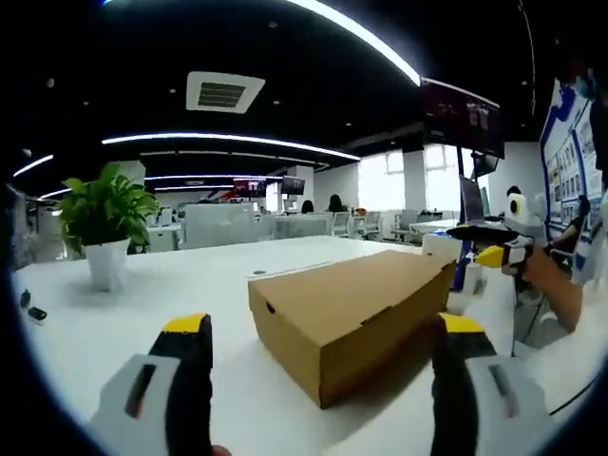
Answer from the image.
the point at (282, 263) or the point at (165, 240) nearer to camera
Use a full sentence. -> Out of the point at (282, 263) and the point at (165, 240), closest to the camera is the point at (282, 263).
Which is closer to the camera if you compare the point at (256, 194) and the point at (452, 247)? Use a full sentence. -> Weighing the point at (256, 194) against the point at (452, 247) for camera distance, the nearer is the point at (452, 247).
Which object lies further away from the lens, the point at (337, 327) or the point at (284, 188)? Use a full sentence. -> In this photo, of the point at (337, 327) and the point at (284, 188), the more distant one is the point at (284, 188).
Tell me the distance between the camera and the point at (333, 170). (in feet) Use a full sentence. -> In this image, the depth of the point at (333, 170) is roughly 20.0 feet.
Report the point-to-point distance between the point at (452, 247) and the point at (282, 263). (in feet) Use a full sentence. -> A straight line from the point at (452, 247) to the point at (282, 263) would be 1.7 feet long.
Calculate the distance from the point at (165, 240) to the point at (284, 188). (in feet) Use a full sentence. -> The vector from the point at (165, 240) to the point at (284, 188) has a length of 7.9 feet.
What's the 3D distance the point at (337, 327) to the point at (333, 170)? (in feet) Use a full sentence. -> Measured point to point, the point at (337, 327) and the point at (333, 170) are 20.6 feet apart.
